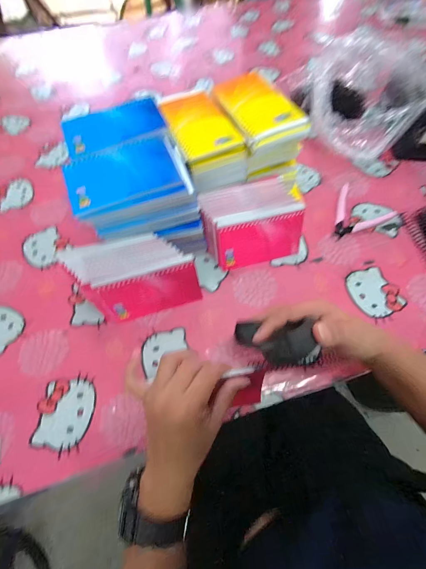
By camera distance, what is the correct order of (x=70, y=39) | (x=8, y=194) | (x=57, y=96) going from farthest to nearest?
(x=70, y=39) > (x=57, y=96) > (x=8, y=194)

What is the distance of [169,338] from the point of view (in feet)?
1.147

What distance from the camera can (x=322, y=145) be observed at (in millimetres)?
493

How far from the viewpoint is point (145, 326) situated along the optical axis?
358 millimetres

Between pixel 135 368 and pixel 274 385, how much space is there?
7.24 inches

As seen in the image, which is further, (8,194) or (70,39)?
(70,39)

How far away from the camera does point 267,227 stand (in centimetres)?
36.0

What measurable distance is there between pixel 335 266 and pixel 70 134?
0.419m

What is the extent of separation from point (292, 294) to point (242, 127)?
241 millimetres

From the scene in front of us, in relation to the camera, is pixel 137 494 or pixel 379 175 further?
pixel 379 175

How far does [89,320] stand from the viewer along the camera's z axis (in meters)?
0.362

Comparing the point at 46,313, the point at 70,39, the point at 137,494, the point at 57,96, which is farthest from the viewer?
the point at 70,39

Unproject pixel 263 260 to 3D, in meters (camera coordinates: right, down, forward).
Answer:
(0.083, -0.038, 0.399)

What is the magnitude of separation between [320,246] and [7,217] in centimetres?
56.1

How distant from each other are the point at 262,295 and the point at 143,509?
27.5cm

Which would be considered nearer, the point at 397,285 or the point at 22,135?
the point at 397,285

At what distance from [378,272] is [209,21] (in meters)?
1.002

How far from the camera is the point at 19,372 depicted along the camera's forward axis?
33.0cm

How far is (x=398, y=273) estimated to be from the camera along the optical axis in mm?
383

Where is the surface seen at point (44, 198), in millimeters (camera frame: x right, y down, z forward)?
(-331, -169, 481)

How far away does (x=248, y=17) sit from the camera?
32.27 inches

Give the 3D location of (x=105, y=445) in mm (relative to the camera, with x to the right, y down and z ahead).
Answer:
(-130, 194, 294)

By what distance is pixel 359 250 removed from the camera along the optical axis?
0.403 m
